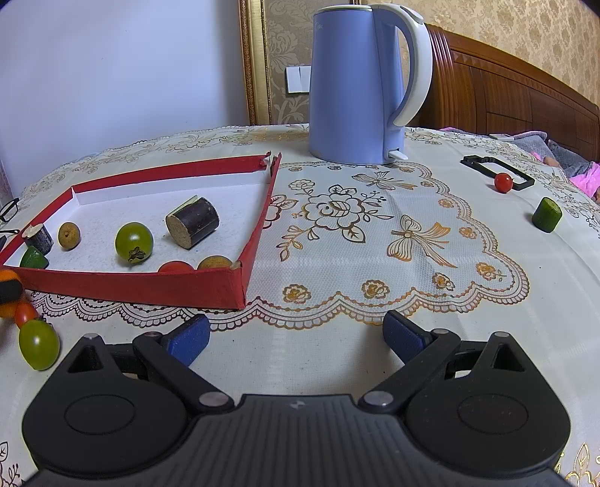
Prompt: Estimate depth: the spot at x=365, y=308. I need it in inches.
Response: 6.5 inches

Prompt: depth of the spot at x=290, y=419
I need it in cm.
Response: 5.0 centimetres

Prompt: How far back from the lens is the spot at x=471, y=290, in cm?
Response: 16.8 centimetres

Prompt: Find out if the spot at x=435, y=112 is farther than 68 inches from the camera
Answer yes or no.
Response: No

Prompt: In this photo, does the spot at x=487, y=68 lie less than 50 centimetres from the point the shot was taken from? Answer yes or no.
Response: No

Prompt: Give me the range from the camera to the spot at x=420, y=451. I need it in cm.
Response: 3.8 centimetres

